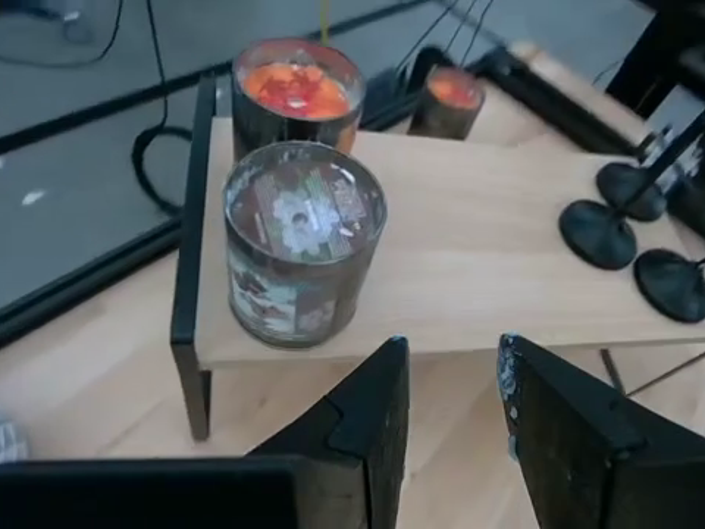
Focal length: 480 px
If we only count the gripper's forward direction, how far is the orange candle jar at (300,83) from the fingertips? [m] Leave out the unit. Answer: 0.221
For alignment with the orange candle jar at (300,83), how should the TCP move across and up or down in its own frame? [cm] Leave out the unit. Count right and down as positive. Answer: -7.7, -6.4
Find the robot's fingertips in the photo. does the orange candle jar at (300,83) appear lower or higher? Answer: higher
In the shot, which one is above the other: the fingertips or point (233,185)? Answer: point (233,185)
